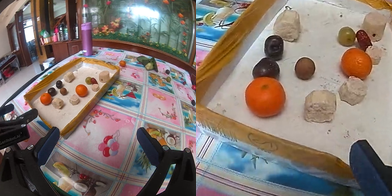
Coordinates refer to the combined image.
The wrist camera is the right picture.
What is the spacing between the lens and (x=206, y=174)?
0.518ft

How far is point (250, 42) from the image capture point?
25.9 centimetres

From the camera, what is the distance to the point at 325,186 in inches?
6.56

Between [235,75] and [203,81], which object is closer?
[203,81]

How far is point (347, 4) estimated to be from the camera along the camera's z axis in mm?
347

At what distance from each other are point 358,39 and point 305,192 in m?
0.198

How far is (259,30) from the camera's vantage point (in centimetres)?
27.6

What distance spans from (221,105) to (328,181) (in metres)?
0.117

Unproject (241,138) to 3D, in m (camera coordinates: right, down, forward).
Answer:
(-0.037, 0.029, 0.157)

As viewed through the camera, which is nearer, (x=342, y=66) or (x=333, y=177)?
(x=333, y=177)

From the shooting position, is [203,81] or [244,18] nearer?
[203,81]

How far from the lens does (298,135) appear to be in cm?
19.4

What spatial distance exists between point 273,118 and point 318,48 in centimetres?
12.1

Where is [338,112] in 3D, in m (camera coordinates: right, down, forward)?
(0.043, 0.015, 0.216)

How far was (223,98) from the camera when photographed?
0.209 meters

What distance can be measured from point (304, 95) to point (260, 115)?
0.054 meters

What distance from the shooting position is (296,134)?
0.638 feet
